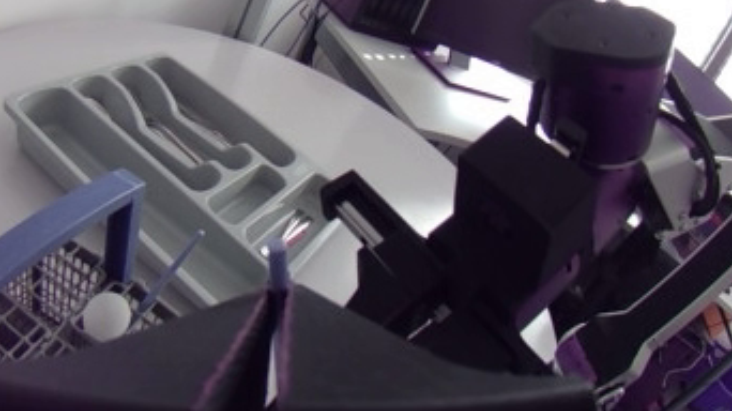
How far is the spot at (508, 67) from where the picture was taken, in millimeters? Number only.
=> 1456
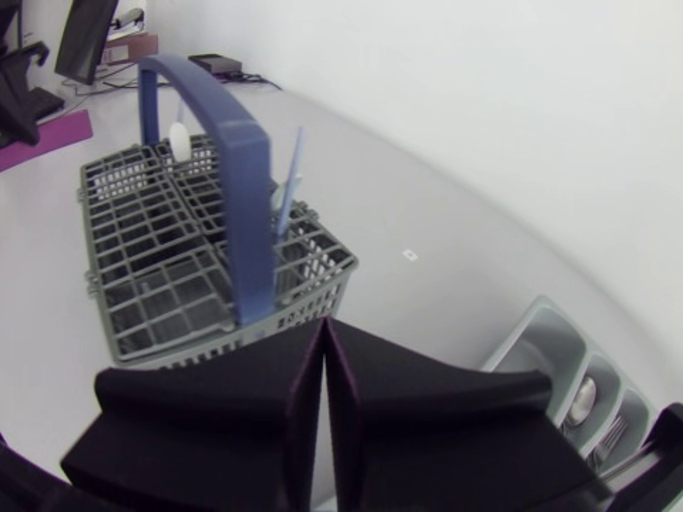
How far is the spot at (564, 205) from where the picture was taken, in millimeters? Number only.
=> 464
